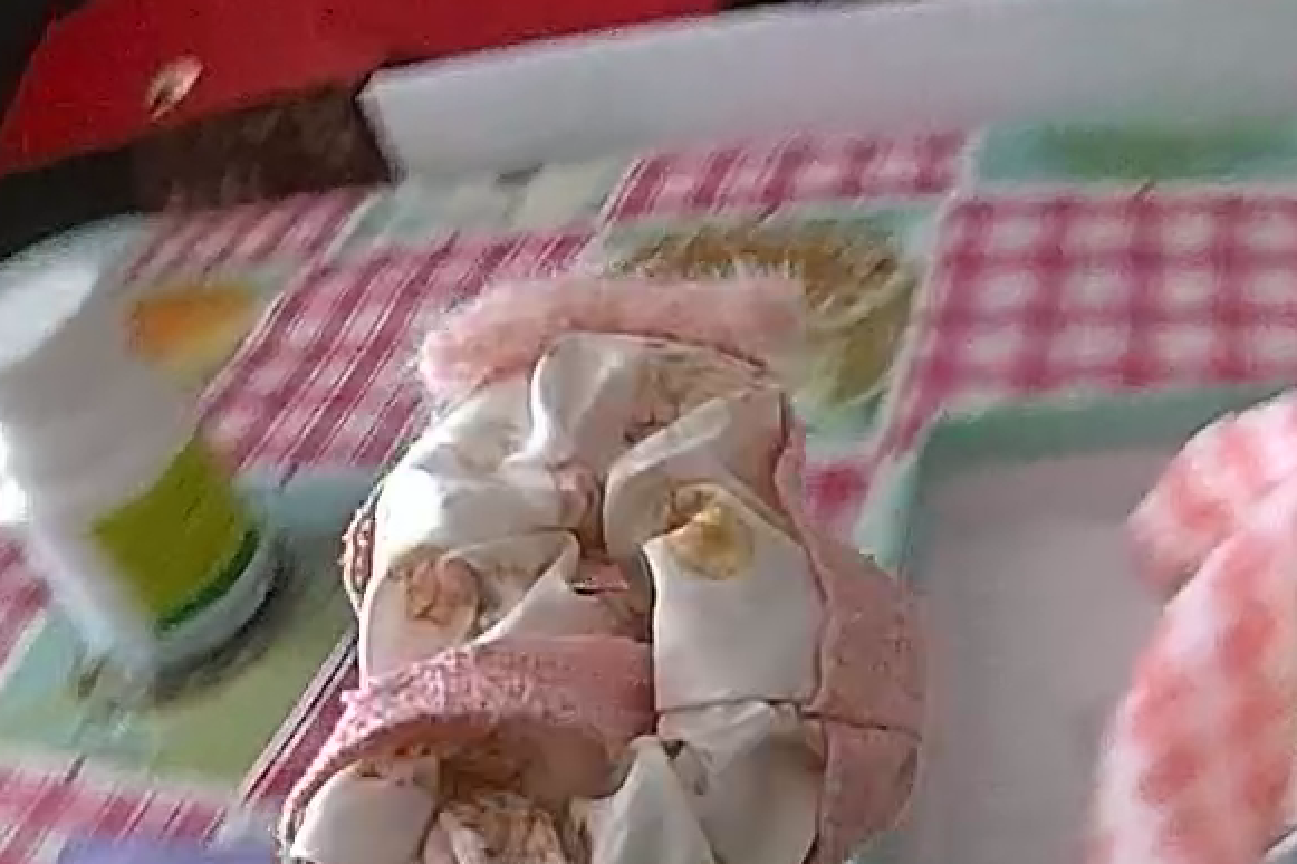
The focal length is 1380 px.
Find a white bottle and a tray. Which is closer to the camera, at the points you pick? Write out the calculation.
White bottle: at (132, 521), depth ≈ 34.1 cm
Tray: at (1001, 521), depth ≈ 28.2 cm
Depths: 28.2 < 34.1
Closer: tray
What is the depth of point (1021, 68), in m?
0.444
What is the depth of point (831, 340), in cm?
36.8
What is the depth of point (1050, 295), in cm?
34.6
